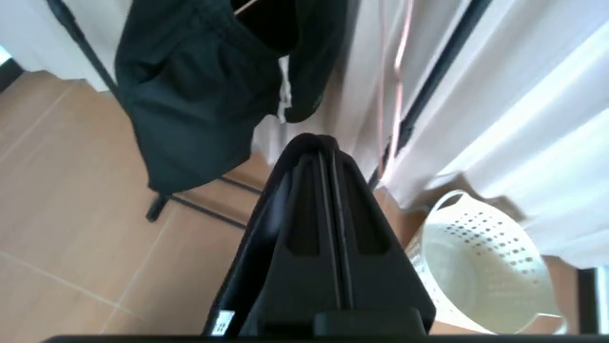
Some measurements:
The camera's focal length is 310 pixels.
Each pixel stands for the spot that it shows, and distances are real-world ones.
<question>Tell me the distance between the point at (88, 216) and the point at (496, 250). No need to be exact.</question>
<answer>156 centimetres</answer>
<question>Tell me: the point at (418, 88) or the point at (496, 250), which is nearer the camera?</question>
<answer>the point at (418, 88)</answer>
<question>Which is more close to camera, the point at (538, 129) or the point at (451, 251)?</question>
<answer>the point at (538, 129)</answer>
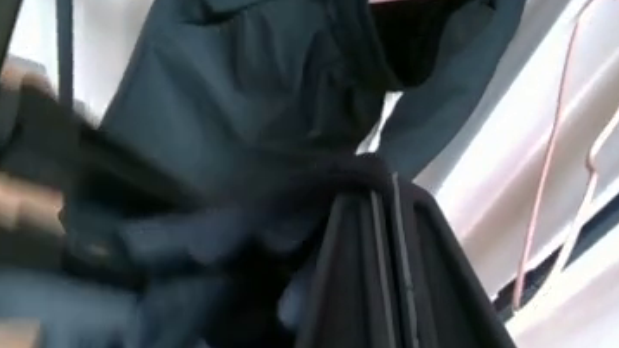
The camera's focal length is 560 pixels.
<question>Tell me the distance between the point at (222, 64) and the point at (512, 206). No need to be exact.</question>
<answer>60 centimetres</answer>
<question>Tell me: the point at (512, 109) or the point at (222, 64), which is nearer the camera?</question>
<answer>the point at (222, 64)</answer>
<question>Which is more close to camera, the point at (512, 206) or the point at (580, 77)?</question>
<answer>the point at (580, 77)</answer>
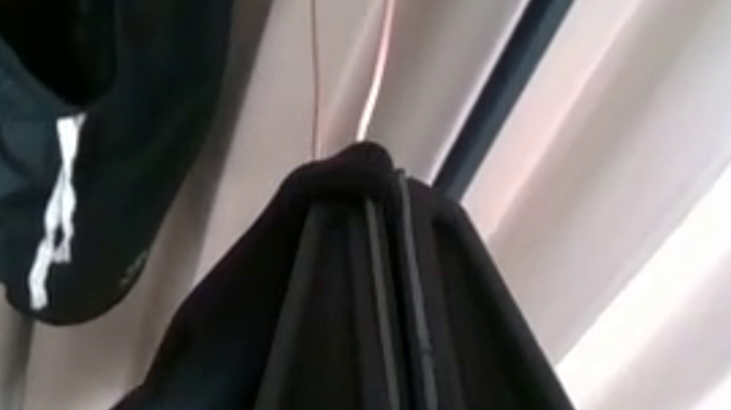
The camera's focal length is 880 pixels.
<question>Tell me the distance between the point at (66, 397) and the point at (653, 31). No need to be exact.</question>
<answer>82 centimetres</answer>
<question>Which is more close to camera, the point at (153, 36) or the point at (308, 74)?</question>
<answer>the point at (153, 36)</answer>
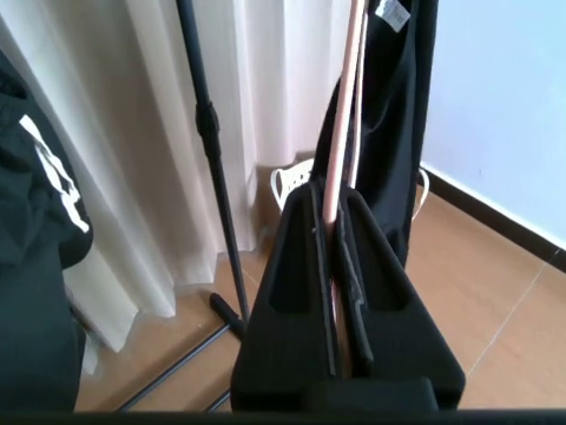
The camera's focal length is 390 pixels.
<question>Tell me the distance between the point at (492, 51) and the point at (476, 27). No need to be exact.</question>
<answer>9 centimetres</answer>
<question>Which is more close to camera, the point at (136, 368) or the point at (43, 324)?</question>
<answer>the point at (43, 324)</answer>
